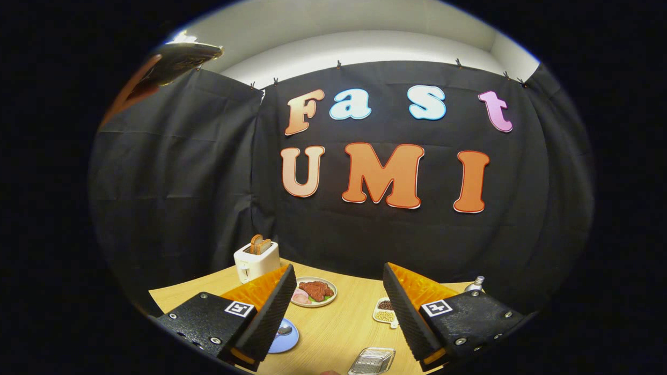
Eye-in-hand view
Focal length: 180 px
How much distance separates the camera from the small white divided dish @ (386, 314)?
15.5 inches
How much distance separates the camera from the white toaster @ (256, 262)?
20.4 inches
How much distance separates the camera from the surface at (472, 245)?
22.1 inches
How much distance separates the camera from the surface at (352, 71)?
31.4 inches
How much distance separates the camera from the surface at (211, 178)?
34.0 inches
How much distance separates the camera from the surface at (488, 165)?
20.9 inches
